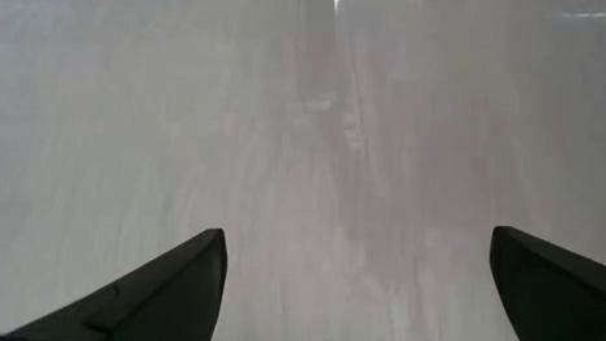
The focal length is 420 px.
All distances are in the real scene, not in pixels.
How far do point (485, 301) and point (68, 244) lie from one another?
0.233m

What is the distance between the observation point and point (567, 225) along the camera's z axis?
257 millimetres

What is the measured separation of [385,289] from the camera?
233 mm

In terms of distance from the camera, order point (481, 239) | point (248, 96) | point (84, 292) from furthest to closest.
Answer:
point (248, 96), point (481, 239), point (84, 292)

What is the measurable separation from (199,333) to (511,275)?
0.072 meters

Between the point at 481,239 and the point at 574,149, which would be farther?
the point at 574,149

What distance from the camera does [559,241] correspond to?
25.3cm

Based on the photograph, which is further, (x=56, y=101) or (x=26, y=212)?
(x=56, y=101)

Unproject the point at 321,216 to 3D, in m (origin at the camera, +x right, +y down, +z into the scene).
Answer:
(0.011, 0.027, 0.249)

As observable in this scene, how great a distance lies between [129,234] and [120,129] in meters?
0.068

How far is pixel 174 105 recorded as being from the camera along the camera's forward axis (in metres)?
0.275

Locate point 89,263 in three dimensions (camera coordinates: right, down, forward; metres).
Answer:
(-0.114, 0.050, 0.229)

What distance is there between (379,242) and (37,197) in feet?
0.641

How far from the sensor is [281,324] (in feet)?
0.726

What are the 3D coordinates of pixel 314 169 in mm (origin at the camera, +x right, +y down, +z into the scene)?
(7, -1, 262)

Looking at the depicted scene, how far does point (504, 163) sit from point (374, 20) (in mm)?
143

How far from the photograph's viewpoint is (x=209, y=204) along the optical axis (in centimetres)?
24.7

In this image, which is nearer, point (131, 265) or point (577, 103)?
point (131, 265)

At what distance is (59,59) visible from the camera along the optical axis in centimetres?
28.4

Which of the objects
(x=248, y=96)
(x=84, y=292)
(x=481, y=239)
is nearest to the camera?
(x=84, y=292)

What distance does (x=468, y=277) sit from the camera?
0.783 ft

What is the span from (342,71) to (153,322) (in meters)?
0.252

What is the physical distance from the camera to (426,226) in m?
0.250
